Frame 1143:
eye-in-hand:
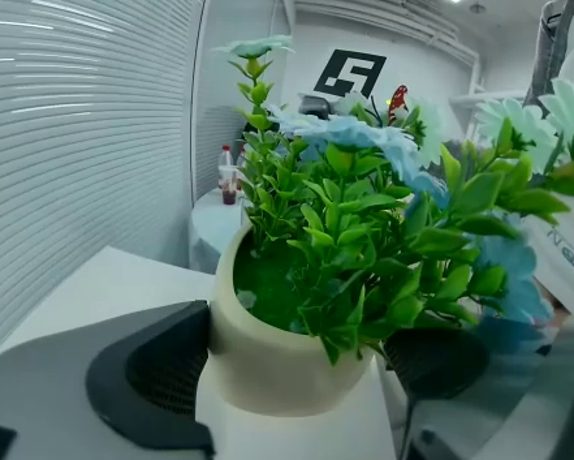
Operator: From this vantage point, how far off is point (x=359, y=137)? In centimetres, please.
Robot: Around 6.2 centimeters
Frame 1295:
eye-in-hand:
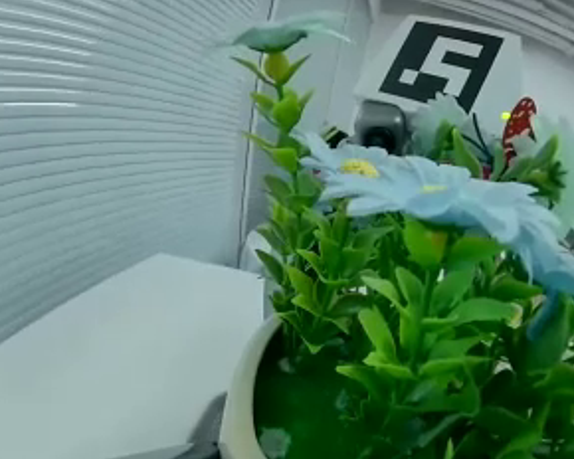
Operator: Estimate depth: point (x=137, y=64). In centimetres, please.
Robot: Around 58.0 centimeters
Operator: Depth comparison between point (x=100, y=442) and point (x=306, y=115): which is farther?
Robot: Point (x=306, y=115)
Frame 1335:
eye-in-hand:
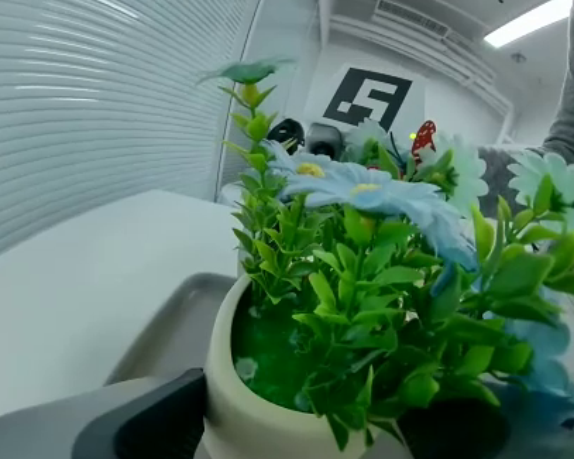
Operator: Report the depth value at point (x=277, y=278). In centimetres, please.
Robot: Around 10.4 centimeters
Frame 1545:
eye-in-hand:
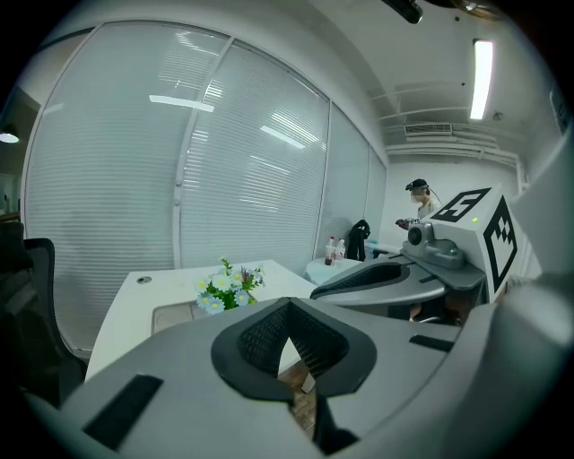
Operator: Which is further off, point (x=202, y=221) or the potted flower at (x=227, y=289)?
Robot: Point (x=202, y=221)
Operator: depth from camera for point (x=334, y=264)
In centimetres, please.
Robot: Around 110.0 centimeters
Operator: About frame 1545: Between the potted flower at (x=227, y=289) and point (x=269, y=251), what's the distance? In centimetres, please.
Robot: Around 76.8 centimeters
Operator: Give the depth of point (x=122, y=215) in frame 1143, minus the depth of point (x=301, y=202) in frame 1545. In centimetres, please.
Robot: -59.3 centimeters
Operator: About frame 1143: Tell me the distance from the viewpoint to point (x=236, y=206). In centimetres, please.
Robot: Around 81.1 centimeters
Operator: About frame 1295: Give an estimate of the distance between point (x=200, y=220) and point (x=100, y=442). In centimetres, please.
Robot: Around 75.8 centimeters
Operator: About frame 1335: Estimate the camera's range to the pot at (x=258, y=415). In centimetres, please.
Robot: Around 5.6 centimeters
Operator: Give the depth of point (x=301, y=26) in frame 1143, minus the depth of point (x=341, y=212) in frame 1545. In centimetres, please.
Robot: 46.1 centimeters
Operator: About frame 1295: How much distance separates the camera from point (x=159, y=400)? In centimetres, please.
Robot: Around 26.4 centimeters
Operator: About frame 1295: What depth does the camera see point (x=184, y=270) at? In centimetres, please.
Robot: Around 57.2 centimeters
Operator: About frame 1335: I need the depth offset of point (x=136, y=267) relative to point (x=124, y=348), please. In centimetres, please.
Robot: Around 10.1 centimeters
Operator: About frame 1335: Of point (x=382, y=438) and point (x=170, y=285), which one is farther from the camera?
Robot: Point (x=170, y=285)
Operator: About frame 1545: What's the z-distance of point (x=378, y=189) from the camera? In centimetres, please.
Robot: Around 225.6 centimeters
